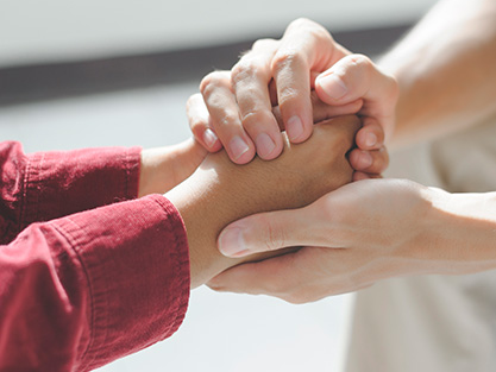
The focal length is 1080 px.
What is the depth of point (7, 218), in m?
0.795
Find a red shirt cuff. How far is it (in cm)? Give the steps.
Position in the image: (131, 273)
Opposite edges: (129, 353), (132, 201)
Apparent size = sqrt((132 - 129)^2 + (353 - 201)^2) = 152 px
Actual size ≈ 10.0 cm
Depth = focal length * actual size / apparent size = 1080 * 10.0 / 152 = 71.1 cm
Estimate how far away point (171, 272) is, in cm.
72.1
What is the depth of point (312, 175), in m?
0.835
